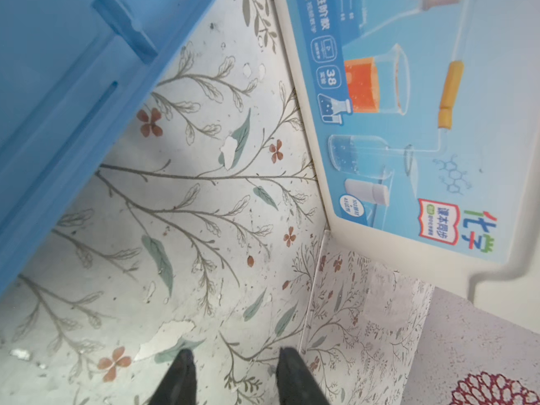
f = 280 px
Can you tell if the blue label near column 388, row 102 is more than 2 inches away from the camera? yes
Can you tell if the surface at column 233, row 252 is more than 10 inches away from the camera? no
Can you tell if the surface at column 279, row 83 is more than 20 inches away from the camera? no
